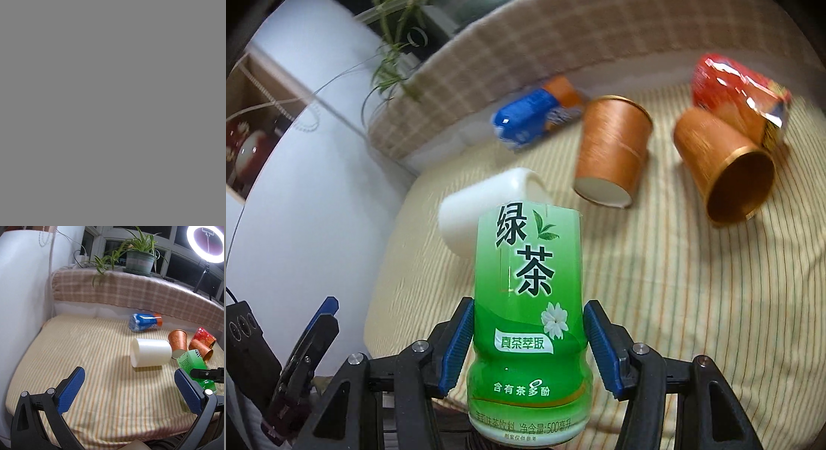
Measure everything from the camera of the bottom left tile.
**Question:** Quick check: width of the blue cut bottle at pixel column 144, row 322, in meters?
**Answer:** That'd be about 0.061m.

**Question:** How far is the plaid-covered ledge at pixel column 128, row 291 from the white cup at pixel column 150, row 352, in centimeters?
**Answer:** Roughly 26.3cm in a straight line.

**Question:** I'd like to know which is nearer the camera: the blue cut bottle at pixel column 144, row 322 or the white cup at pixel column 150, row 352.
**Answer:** The white cup is in front.

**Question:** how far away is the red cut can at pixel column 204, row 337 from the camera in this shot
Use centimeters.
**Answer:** Close to 35.7cm.

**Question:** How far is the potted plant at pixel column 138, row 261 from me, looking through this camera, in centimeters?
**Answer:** About 39.6cm from the camera.

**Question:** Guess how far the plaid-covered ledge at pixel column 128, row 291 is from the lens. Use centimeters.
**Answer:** It's 39.1cm away.

